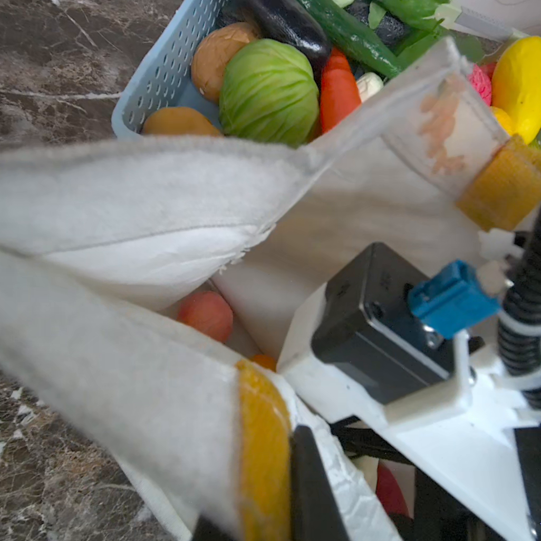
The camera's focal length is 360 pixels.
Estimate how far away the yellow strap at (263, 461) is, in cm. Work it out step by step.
Real size ≈ 1.0 cm
Edges: (241, 462), (289, 461)
Size in the image = √((289 − 241)² + (462 − 461)²) = 48 px
Depth = focal length × real size / size in the image = 360 × 1.0 / 48 = 7.5 cm
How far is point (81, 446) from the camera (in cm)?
23.4
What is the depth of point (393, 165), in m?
0.144
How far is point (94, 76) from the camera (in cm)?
33.1
